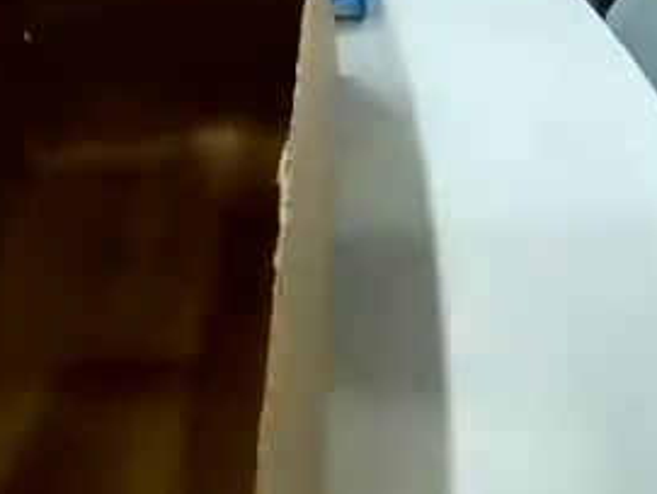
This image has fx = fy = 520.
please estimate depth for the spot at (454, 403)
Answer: Around 13.6 centimeters
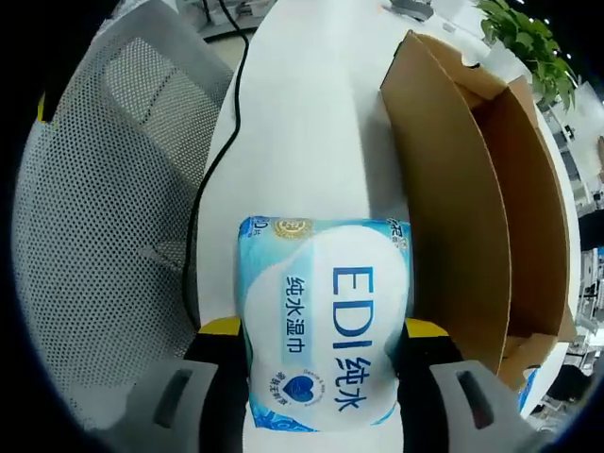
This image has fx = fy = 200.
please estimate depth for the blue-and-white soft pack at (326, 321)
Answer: Around 7.3 centimeters
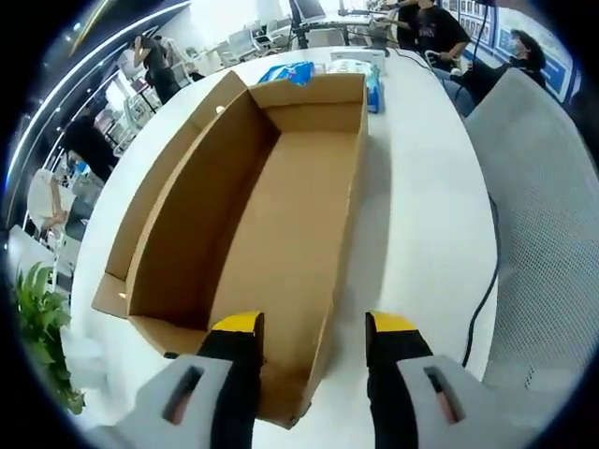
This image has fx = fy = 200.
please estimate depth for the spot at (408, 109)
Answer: Around 25.5 centimeters
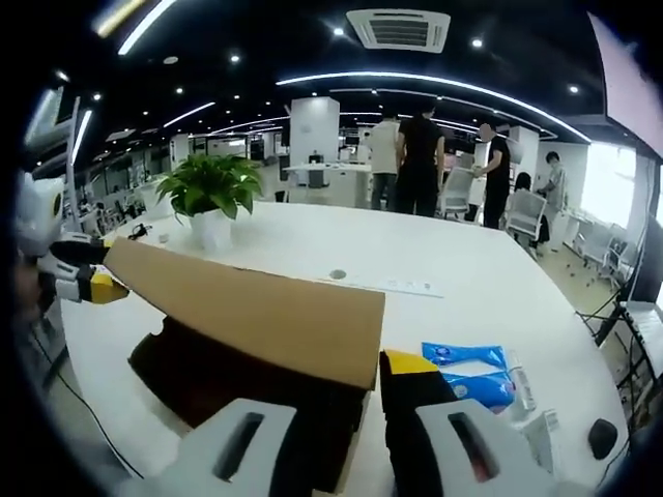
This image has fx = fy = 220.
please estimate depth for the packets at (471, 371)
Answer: Around 20.8 centimeters
